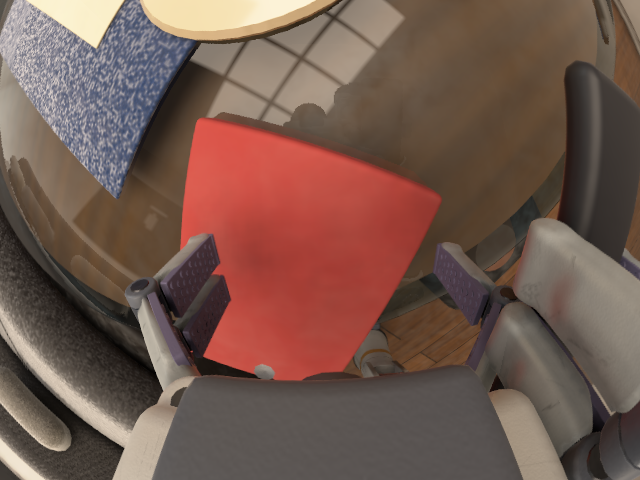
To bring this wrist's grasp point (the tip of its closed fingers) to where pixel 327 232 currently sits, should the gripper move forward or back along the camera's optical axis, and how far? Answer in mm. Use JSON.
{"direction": "forward", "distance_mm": 20}

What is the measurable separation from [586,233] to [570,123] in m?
0.026

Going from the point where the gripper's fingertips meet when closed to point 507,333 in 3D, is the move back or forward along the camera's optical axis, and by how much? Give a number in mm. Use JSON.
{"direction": "back", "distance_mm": 82}

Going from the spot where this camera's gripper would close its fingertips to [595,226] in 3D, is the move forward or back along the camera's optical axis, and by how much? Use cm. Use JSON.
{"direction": "back", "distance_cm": 9.8}

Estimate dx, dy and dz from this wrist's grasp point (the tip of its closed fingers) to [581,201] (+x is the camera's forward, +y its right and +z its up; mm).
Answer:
(-98, 56, 22)

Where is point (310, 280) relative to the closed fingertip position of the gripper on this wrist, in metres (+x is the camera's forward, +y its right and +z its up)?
(0.036, -0.011, -0.014)

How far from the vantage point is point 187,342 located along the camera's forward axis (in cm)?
10.1

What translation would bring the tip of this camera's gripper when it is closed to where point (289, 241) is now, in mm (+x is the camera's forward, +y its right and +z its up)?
(24, -24, 12)

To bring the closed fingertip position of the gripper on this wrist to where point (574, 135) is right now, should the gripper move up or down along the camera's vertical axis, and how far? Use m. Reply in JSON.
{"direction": "up", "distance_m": 0.037}

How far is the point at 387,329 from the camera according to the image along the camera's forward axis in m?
0.844

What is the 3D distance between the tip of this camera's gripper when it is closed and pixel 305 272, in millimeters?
37

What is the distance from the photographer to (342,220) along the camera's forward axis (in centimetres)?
14.9

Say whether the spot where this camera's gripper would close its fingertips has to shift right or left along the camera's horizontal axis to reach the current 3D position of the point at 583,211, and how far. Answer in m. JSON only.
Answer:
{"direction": "right", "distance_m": 0.057}

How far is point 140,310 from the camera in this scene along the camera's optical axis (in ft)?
0.236

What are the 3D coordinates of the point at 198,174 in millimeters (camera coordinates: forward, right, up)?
(139, -75, 41)

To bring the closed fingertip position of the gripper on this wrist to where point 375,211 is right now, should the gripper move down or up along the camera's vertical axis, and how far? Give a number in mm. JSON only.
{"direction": "up", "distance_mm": 30}

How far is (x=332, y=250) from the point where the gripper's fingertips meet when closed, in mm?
27

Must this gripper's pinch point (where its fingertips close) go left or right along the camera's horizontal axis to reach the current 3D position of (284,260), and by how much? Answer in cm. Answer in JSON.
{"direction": "left", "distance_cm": 2.8}
